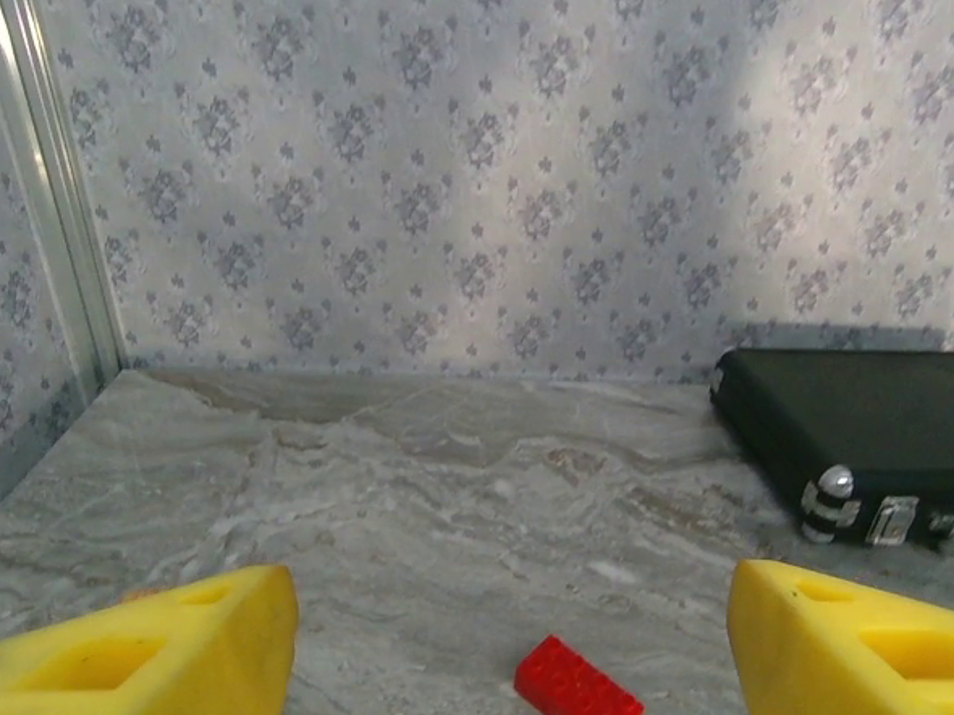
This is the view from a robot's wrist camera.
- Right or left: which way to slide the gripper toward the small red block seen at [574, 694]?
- For the small red block seen at [574, 694], it's right.
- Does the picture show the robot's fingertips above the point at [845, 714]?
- Yes.
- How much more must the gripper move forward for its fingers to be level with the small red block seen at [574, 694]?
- 15.3 cm in the pointing direction.
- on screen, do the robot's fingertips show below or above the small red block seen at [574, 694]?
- The robot's fingertips appear above the small red block seen at [574, 694] in the picture.
